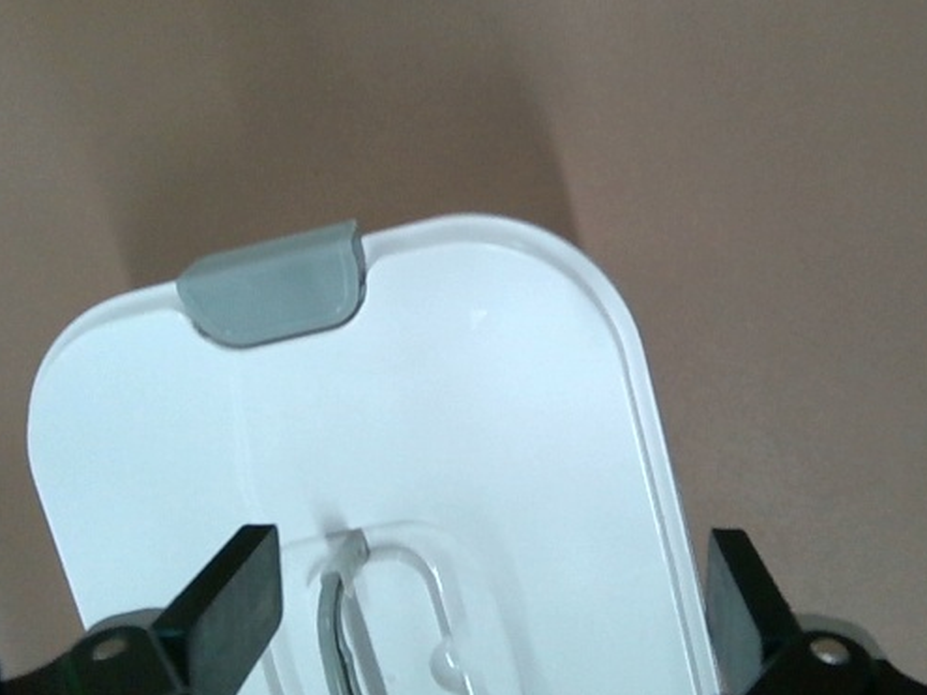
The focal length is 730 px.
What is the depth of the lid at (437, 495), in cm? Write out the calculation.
Actual span ≈ 23.5 cm
Endpoints: (68, 577), (664, 445)
Span in pixels = √((664 − 68)² + (577 − 445)²) = 610 px
Depth = focal length × actual span ÷ span in pixels = 730 × 23.5 ÷ 610 = 28.1 cm
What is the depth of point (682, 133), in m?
0.379
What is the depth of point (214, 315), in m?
0.249
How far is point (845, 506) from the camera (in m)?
0.405
